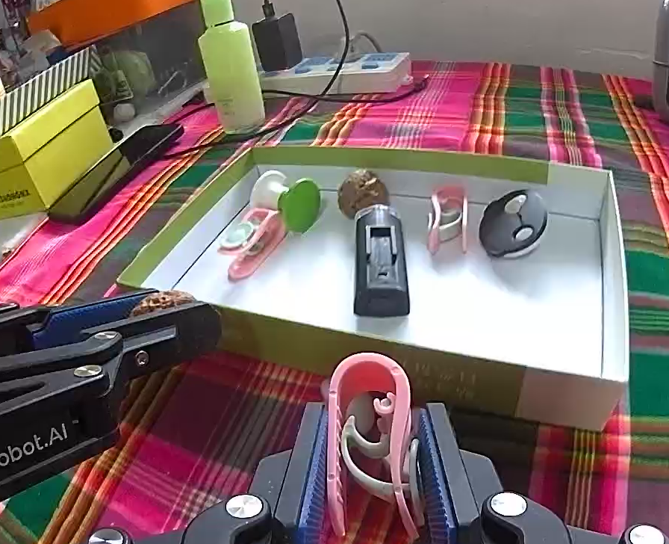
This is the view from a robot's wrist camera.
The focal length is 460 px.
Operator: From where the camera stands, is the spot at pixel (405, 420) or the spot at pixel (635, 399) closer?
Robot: the spot at pixel (405, 420)
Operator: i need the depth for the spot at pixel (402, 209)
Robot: approximately 11.2 inches
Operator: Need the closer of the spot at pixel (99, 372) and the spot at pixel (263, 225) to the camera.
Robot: the spot at pixel (99, 372)
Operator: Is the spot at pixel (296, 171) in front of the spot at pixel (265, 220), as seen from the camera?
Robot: no
